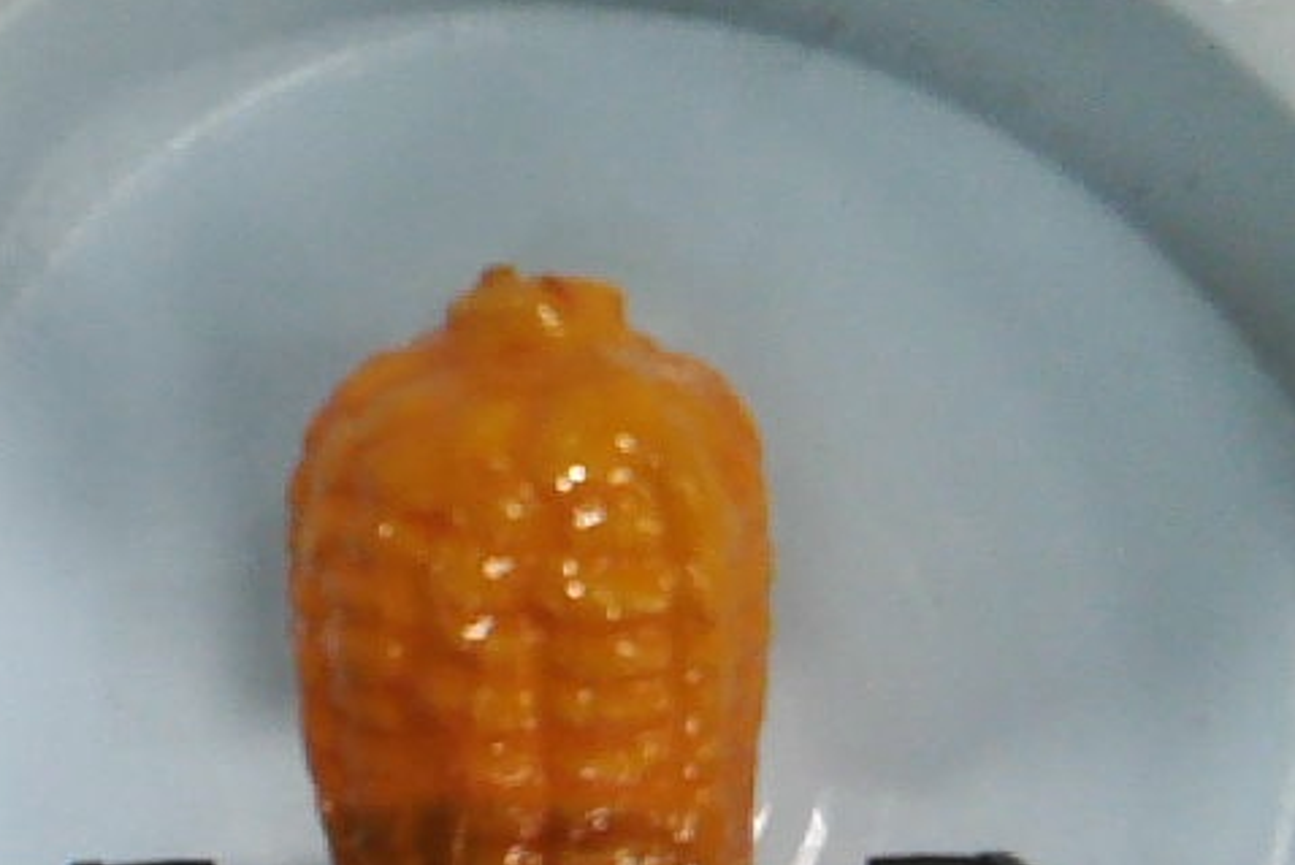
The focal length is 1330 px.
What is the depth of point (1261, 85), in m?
0.111
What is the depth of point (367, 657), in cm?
11.0
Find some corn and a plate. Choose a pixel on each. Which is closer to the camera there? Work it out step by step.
Corn: at (529, 505), depth ~ 10.4 cm
Plate: at (1041, 329), depth ~ 13.3 cm
Comparison: 10.4 < 13.3
Closer to the camera: corn
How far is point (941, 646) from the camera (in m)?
0.143
